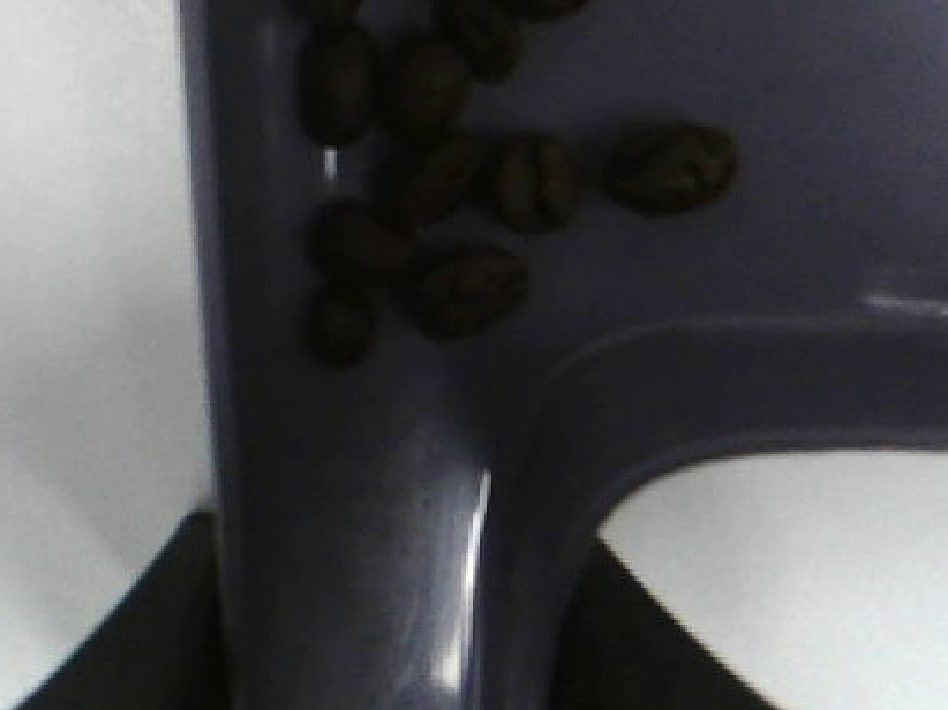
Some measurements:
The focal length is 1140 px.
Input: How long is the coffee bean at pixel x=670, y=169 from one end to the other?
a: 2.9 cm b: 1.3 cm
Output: b: 1.3 cm
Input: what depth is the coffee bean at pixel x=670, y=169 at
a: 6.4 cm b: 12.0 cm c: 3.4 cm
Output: b: 12.0 cm
